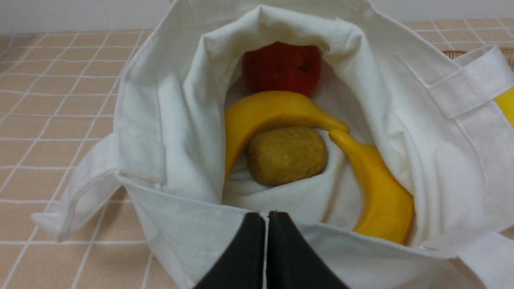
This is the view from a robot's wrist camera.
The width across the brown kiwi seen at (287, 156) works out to 4.6 centimetres.
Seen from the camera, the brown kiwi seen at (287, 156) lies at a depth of 29.1 centimetres.
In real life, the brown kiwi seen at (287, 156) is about 6.8 centimetres long.
